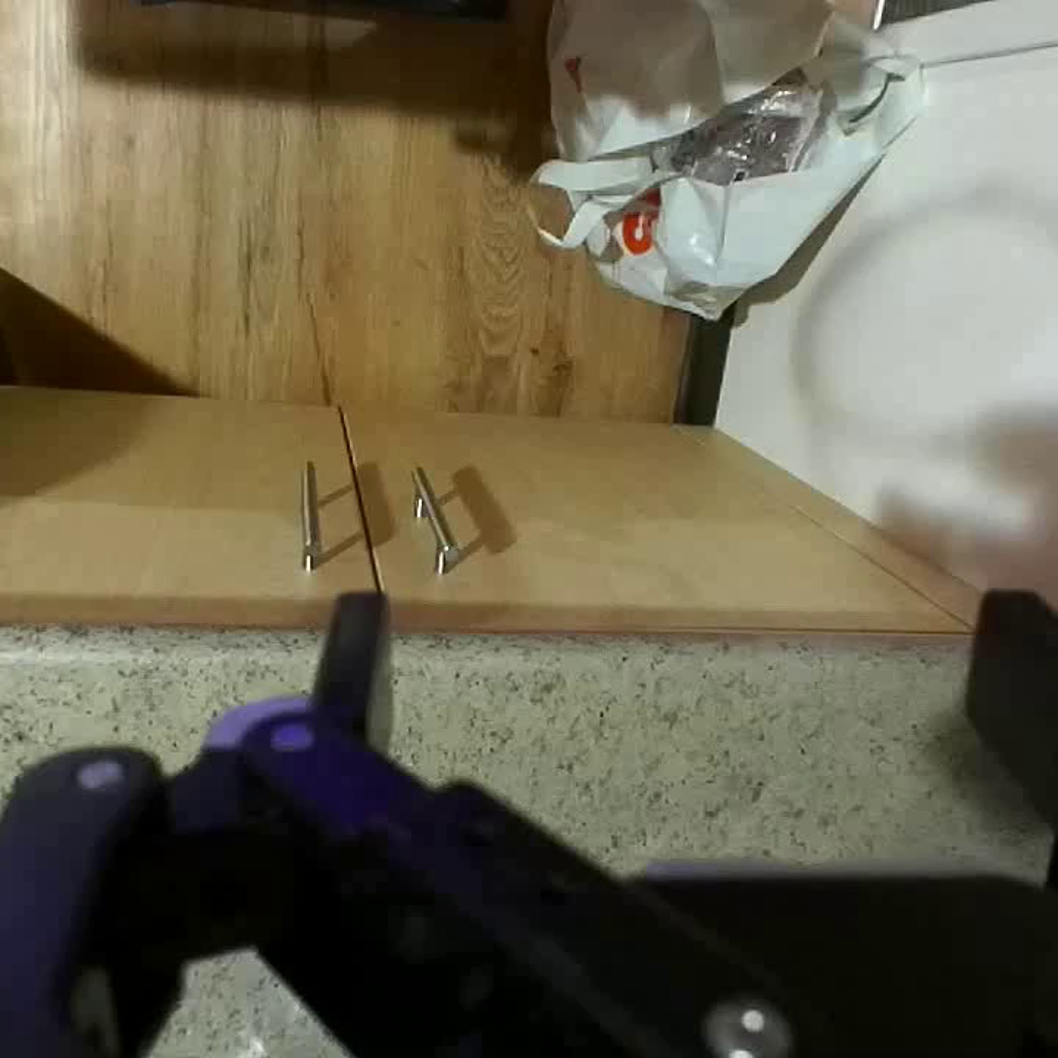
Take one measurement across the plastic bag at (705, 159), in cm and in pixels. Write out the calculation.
Physical size ≈ 29.7 cm
Opposite edges: (563, 159), (877, 159)
Size in pixels = 877 - 563 = 314 px
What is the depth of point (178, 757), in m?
0.541
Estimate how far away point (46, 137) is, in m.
1.209
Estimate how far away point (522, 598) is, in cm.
72.6
